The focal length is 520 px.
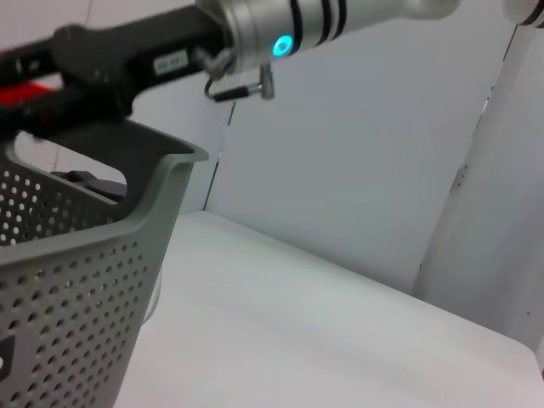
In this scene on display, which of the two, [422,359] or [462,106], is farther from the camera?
[462,106]

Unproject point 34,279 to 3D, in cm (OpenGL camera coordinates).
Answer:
(-9.7, -3.0, -21.9)

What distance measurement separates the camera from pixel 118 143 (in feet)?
1.23

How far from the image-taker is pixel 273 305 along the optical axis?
24.54 inches

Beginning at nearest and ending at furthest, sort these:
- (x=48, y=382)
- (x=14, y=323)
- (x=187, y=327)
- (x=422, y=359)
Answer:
(x=14, y=323), (x=48, y=382), (x=187, y=327), (x=422, y=359)

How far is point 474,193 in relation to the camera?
82.1 cm

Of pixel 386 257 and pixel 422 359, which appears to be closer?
pixel 422 359

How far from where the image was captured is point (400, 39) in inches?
32.41

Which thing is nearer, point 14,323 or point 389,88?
point 14,323

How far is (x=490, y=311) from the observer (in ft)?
2.74

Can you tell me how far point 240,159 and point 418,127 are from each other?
30.6 centimetres

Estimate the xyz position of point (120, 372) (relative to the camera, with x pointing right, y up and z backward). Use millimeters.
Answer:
(-94, -107, -338)

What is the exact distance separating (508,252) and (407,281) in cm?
16.1

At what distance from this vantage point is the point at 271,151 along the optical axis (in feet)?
2.98

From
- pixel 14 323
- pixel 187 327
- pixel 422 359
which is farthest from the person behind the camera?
pixel 422 359

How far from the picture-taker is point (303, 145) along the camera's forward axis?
34.99 inches

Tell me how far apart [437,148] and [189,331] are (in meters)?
0.52

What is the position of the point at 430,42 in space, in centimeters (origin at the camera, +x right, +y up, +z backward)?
(25.5, 25.7, -81.1)

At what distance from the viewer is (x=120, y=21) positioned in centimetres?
59.2

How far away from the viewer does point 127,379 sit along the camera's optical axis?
0.40 m

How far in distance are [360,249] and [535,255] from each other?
10.41 inches

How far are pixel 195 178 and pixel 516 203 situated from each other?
517mm

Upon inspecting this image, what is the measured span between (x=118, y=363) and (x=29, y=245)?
0.486 feet
